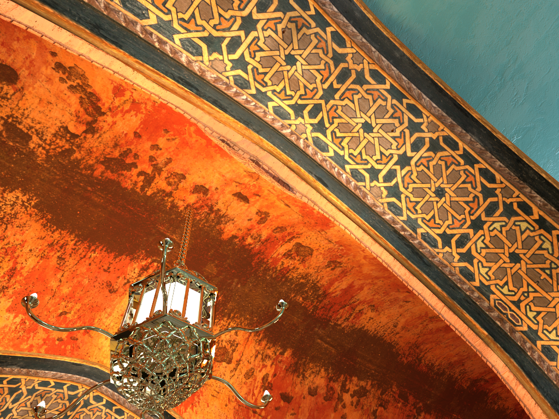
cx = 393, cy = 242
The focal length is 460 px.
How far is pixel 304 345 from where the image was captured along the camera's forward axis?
4875mm

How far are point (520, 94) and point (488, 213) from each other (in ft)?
3.59

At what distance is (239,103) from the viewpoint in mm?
2924

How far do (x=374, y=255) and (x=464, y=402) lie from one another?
12.0 ft

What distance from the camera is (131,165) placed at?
12.3ft

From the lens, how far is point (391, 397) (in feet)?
18.1

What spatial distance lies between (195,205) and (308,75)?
1.72m

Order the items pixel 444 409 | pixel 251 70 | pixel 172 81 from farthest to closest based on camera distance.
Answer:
1. pixel 444 409
2. pixel 251 70
3. pixel 172 81

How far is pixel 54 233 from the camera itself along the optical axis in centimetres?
361

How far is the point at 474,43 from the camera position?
133 inches

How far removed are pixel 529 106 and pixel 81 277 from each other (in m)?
3.79

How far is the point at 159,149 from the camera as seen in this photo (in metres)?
3.68

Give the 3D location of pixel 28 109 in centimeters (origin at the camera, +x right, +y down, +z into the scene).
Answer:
(-267, -97, 339)

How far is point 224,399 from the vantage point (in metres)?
4.11

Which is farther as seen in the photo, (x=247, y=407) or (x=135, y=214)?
(x=247, y=407)

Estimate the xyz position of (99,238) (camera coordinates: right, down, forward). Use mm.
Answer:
(-2388, -34, 3795)

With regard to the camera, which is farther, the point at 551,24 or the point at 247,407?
the point at 247,407

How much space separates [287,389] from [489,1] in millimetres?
3823

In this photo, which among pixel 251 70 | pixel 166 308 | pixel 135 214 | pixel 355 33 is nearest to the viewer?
pixel 166 308

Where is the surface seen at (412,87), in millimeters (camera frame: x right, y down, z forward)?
(128, -1066, 3181)

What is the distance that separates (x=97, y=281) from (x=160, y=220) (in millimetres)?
680

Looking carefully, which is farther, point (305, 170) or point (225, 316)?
point (225, 316)

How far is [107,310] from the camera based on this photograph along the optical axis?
3733 millimetres
